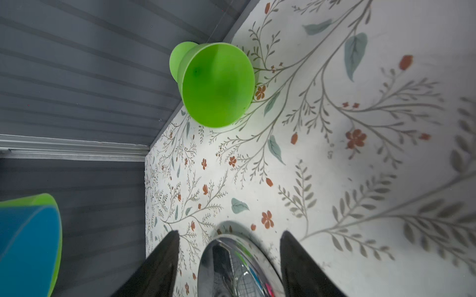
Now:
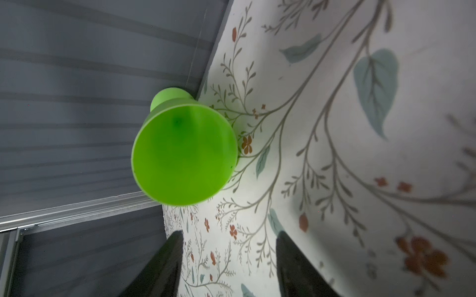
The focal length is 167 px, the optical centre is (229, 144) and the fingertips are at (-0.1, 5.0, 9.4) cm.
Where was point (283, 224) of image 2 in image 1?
[279, 143]
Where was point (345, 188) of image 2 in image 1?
[325, 111]
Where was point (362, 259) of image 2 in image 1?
[326, 150]
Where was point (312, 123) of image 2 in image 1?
[314, 74]
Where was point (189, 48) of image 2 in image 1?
[219, 10]
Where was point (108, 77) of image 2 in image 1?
[143, 12]
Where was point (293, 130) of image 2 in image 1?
[300, 80]
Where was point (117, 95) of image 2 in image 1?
[144, 34]
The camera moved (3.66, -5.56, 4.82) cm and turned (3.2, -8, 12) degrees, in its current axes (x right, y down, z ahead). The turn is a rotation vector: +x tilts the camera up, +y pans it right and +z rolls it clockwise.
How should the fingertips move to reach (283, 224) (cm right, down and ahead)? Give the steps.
In image 1: (279, 143)
Lens distortion: small
With the camera's turn undone = (279, 143) rotated by (-3.2, 8, -12) degrees = (305, 139)
Parallax in y = 139 - 224 = -85 px
Pixels from centre = 139 - 144 = -5 px
Depth = (focal length × move down - pixels from centre × move ahead) / parallax = (167 × (-5.56) - (-5) × 4.82) / (-85) = (-928.52 - (-24.1)) / (-85) = -904.42 / (-85) = 10.6 cm
Right of the camera ≈ 3.5 cm
Down from the camera ≈ 4.8 cm
From the fingertips = (right, down, depth) - fingertips = (3.5, 4.8, 10.6) - (-0.1, 5.0, 9.4) = (3.6, -0.2, 1.2) cm
Between the fingers? maybe
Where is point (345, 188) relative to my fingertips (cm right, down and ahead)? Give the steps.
In image 1: (325, 111)
Lens distortion: small
With the camera's turn undone = (325, 111) rotated by (-3.2, 8, -12) degrees = (348, 95)
Parallax in y = 95 - 188 = -93 px
Pixels from centre = 95 - 144 = -49 px
Depth = (focal length × move down - pixels from centre × move ahead) / parallax = (167 × (-5.56) - (-49) × 4.82) / (-93) = (-928.52 - (-236.18)) / (-93) = -692.34 / (-93) = 7.4 cm
Right of the camera ≈ 5.2 cm
Down from the camera ≈ 1.8 cm
From the fingertips = (right, down, depth) - fingertips = (5.2, 1.8, 7.4) - (-0.1, 5.0, 9.4) = (5.3, -3.2, -2.0) cm
Between the fingers? no
